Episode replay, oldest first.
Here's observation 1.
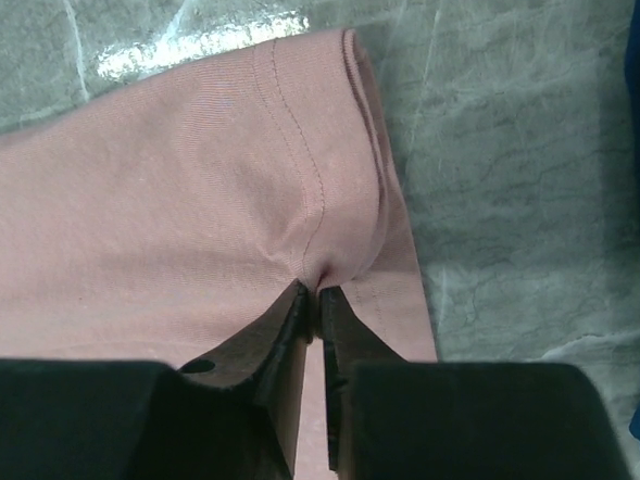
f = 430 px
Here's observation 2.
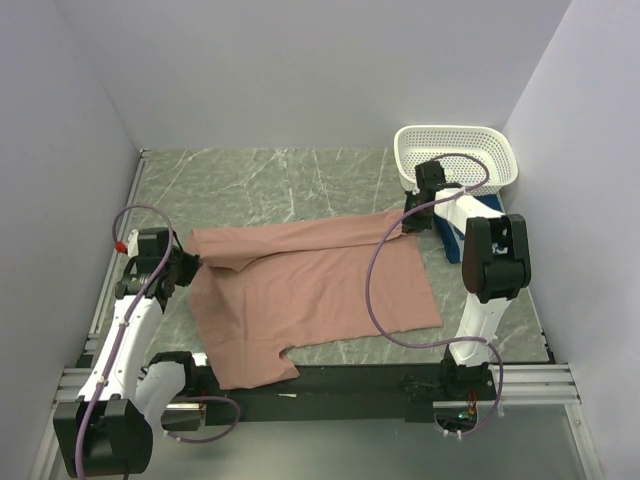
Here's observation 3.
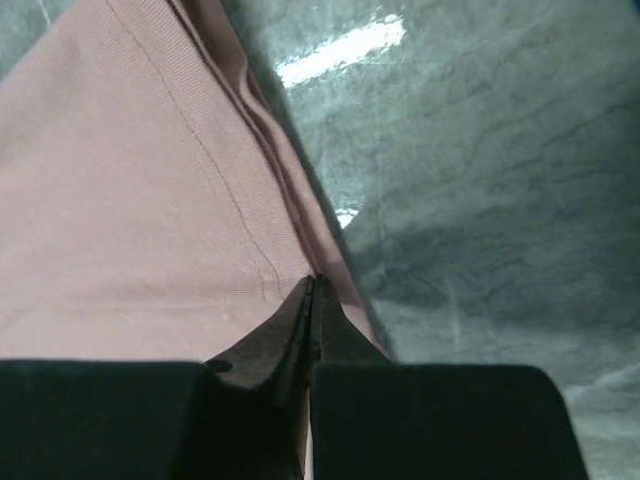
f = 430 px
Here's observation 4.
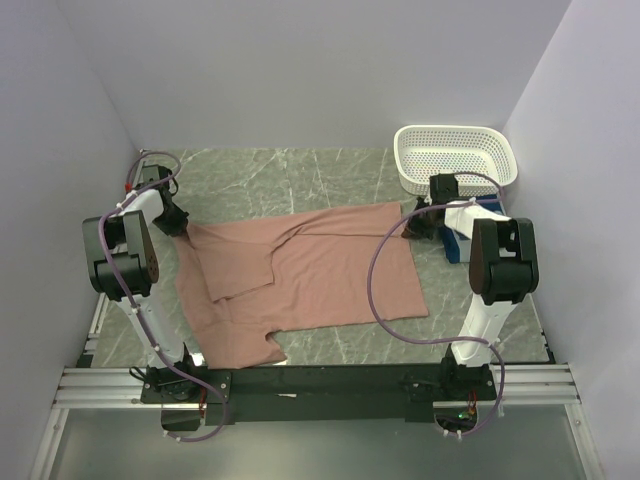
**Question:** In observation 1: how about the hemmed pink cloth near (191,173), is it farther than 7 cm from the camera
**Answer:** Yes

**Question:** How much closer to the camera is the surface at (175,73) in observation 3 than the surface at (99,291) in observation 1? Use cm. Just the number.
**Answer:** 5.7

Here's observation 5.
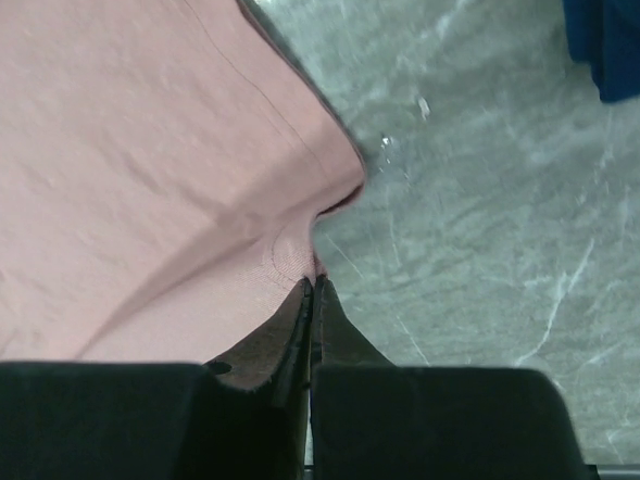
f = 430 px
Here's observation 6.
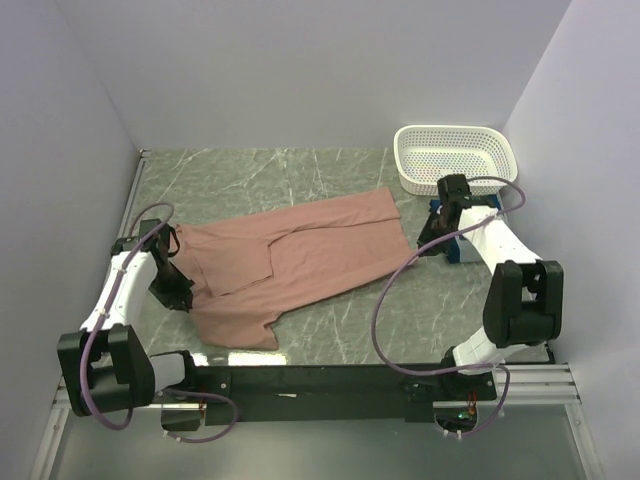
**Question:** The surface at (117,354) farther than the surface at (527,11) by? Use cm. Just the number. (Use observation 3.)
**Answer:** 15.2

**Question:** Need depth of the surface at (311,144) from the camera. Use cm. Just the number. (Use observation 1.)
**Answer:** 13.4

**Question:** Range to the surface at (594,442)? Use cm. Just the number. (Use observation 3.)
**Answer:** 13.7

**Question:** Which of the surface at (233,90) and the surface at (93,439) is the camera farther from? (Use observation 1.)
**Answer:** surface at (233,90)

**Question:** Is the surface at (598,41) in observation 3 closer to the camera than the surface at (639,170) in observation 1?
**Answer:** Yes

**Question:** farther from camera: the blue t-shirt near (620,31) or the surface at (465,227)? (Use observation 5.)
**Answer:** surface at (465,227)

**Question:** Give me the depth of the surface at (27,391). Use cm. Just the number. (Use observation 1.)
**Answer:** 3.3

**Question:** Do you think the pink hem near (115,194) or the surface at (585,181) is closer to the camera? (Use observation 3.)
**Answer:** surface at (585,181)

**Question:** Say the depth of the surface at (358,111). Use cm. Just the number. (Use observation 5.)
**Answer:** 18.4

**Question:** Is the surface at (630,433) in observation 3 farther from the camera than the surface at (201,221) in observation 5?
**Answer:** No

